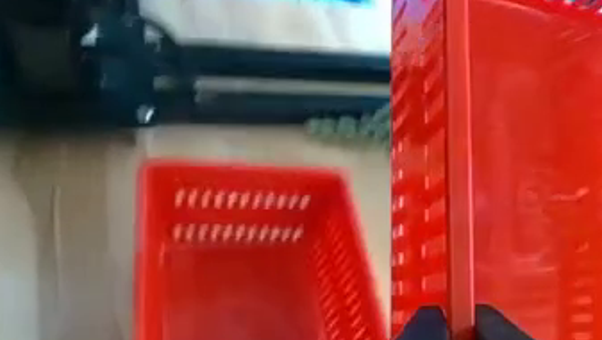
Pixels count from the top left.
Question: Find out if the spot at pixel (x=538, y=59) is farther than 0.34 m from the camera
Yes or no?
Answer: no

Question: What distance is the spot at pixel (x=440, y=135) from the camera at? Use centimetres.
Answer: roughly 11.3 cm

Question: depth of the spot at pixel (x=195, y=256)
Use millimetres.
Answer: roughly 358 mm

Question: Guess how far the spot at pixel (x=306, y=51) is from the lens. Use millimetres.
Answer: roughly 504 mm

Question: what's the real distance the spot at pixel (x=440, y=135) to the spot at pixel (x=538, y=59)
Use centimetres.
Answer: roughly 9.8 cm

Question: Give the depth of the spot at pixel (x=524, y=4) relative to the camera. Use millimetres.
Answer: roughly 195 mm

